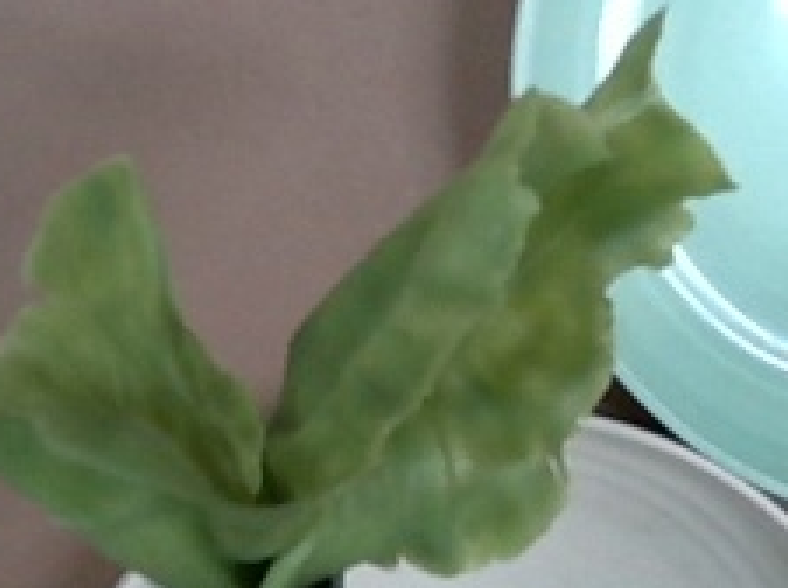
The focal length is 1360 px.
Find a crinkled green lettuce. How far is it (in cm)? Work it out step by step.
Location: (446, 376)
Edge pixels: (3, 475), (687, 215)
Span in the image = √((687 − 3)² + (475 − 215)²) = 732 px
Physical span ≈ 7.6 cm
Distance from the camera = focal length × physical span / span in the image = 1360 × 7.6 / 732 = 14.1 cm
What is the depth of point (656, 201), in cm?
14.4
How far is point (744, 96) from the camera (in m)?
0.301
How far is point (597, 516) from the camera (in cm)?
31.1
